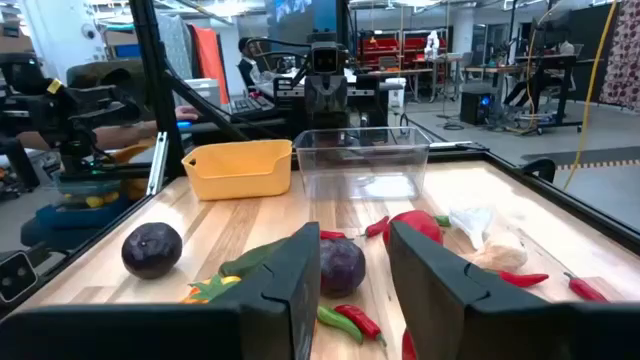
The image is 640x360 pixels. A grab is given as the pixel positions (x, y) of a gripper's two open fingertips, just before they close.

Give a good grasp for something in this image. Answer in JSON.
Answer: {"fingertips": [[113, 262], [190, 242]]}

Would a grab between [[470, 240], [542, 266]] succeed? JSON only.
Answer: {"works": true}

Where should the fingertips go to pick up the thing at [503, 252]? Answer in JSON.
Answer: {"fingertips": [[476, 240], [533, 271]]}

